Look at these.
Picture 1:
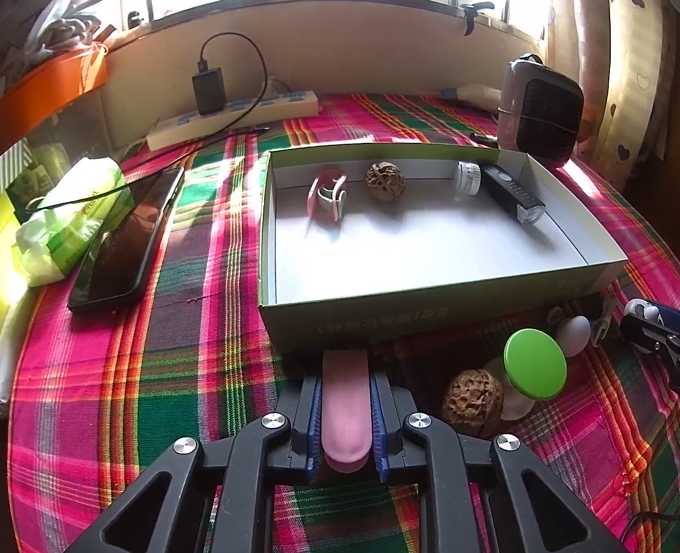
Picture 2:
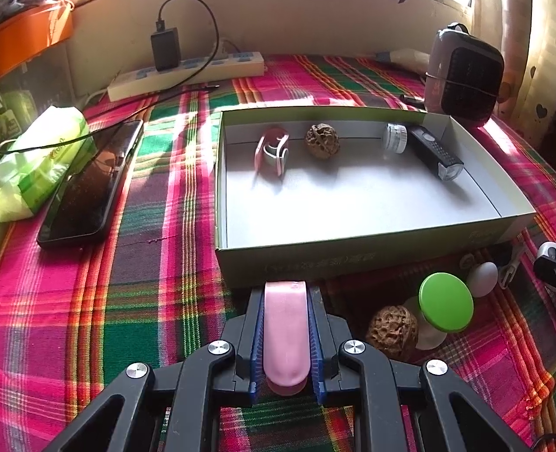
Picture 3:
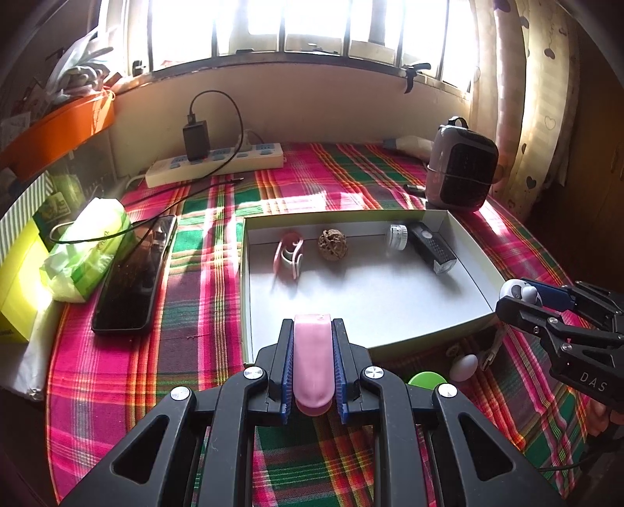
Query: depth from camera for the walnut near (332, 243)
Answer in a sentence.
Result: The camera is separated from the walnut near (332, 243) by 217 millimetres.
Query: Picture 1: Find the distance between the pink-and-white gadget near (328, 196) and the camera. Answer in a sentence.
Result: The distance between the lens and the pink-and-white gadget near (328, 196) is 195 millimetres.
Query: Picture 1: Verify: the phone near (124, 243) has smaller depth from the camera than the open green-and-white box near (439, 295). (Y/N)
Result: N
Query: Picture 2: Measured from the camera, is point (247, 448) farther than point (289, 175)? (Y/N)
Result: N
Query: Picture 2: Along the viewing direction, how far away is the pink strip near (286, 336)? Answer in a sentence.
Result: The estimated depth of the pink strip near (286, 336) from the camera is 96 millimetres.
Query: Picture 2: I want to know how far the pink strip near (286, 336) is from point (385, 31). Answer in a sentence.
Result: The direct distance between the pink strip near (286, 336) and point (385, 31) works out to 619 millimetres.
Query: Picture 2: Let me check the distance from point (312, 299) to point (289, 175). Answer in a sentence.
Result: Point (289, 175) lies at a distance from point (312, 299) of about 120 millimetres.
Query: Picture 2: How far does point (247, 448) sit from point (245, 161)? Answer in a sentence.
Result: The real-world distance between point (245, 161) and point (247, 448) is approximately 198 millimetres.
